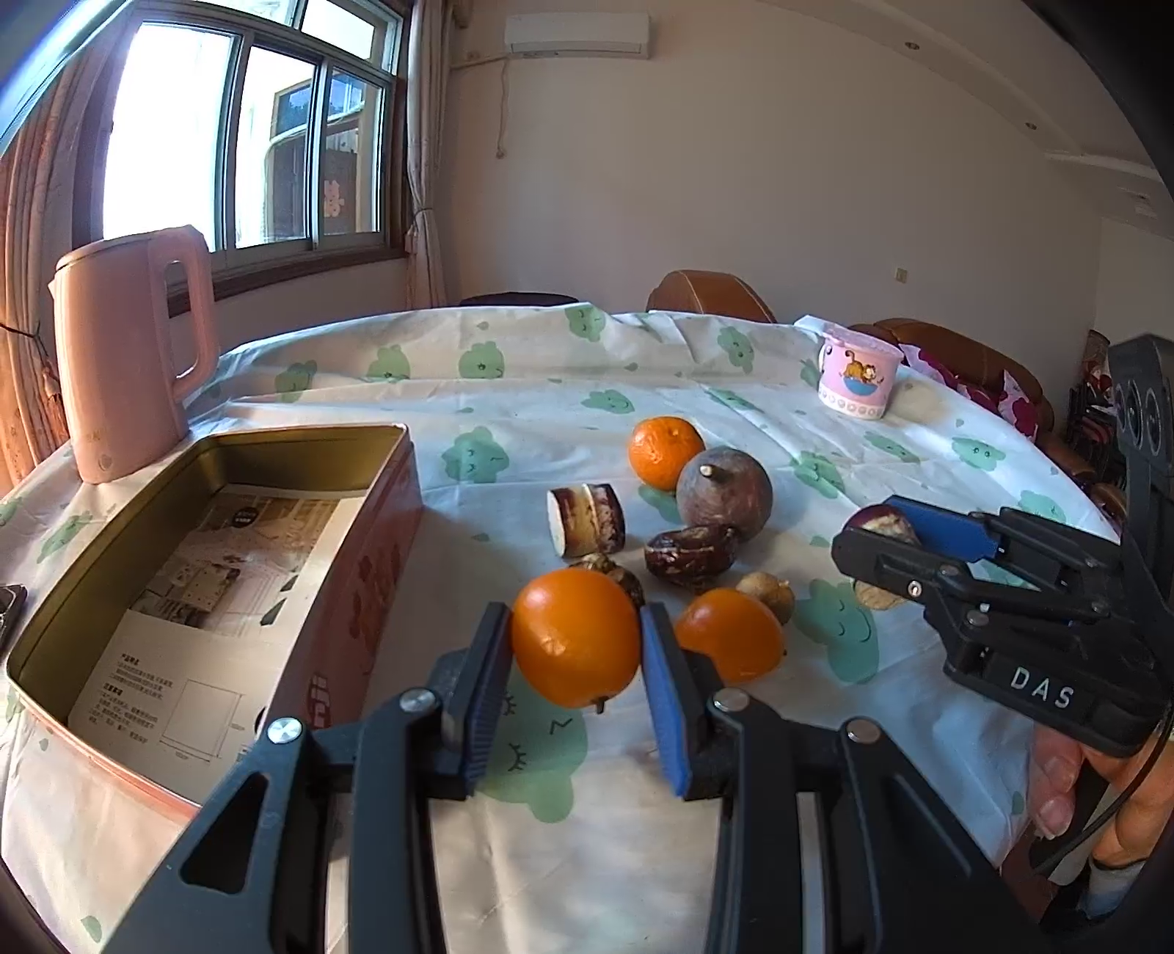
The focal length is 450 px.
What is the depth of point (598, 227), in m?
2.165
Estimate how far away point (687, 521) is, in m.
0.217
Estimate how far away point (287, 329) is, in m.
1.285
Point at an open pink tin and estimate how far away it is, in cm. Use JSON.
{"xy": [345, 588], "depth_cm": 13.2}
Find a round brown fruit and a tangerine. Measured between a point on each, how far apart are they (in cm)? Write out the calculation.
Round brown fruit: at (725, 494), depth ~ 19.8 cm
Tangerine: at (665, 452), depth ~ 24.9 cm
Difference in the image plane ~ 3.0 cm
Depth difference = 24.9 - 19.8 = 5.1 cm
Total distance = sqrt(difference in the image plane**2 + depth difference**2) = sqrt(3.0**2 + 5.1**2) = 5.9 cm
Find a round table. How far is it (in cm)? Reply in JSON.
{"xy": [514, 382], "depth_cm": 40.0}
